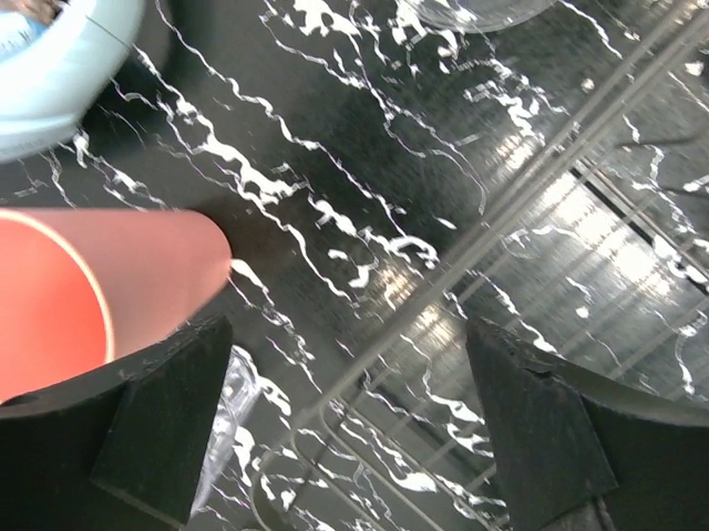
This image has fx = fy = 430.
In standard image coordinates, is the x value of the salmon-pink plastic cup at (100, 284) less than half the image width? yes
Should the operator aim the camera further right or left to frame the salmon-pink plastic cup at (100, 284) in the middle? left
